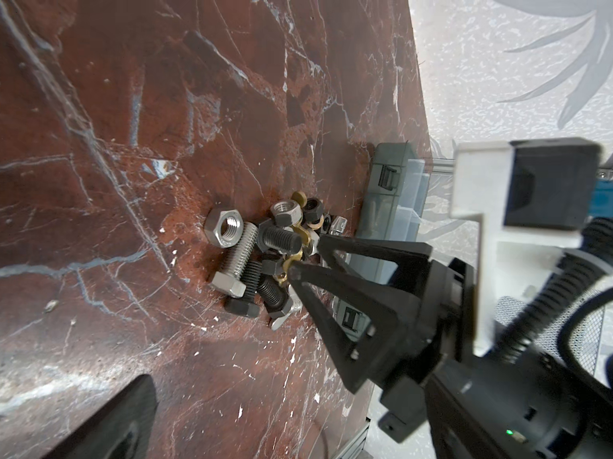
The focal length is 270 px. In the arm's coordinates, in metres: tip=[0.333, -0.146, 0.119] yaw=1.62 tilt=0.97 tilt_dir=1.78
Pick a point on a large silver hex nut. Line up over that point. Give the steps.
Large silver hex nut: pixel (223, 225)
Where the gripper would land: (140, 297)
Gap right in the picture ≈ 0.060 m
Gap up in the picture ≈ 0.025 m
Picture right, in the arm's axes = (cos(yaw), sin(yaw)) = (cos(1.62), sin(1.62)) = (-0.049, 0.999)
Picture up, in the arm's axes = (-sin(yaw), cos(yaw)) = (-0.999, -0.049)
Move = gap right * picture right + gap up * picture up = 0.060 * (-0.049, 0.999) + 0.025 * (-0.999, -0.049) = (-0.028, 0.059) m
New position = tip + move = (0.333, -0.146) + (-0.028, 0.059) = (0.305, -0.087) m
Distance to move = sqrt((-0.028)^2 + 0.059^2) = 0.065 m
Lined up already (within 0.02 m)? 0.065 >= 0.02, so no
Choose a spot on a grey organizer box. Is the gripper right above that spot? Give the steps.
Grey organizer box: pixel (398, 183)
Where the gripper would land: (140, 297)
Gap right in the picture ≈ 0.323 m
Gap up in the picture ≈ 0.024 m
Picture right, in the arm's axes = (cos(yaw), sin(yaw)) = (cos(1.62), sin(1.62)) = (-0.049, 0.999)
Picture up, in the arm's axes = (-sin(yaw), cos(yaw)) = (-0.999, -0.049)
Move = gap right * picture right + gap up * picture up = 0.323 * (-0.049, 0.999) + 0.024 * (-0.999, -0.049) = (-0.040, 0.322) m
New position = tip + move = (0.333, -0.146) + (-0.040, 0.322) = (0.293, 0.176) m
Distance to move = sqrt((-0.040)^2 + 0.322^2) = 0.324 m
Lined up (within 0.02 m)? 0.324 >= 0.02, so no
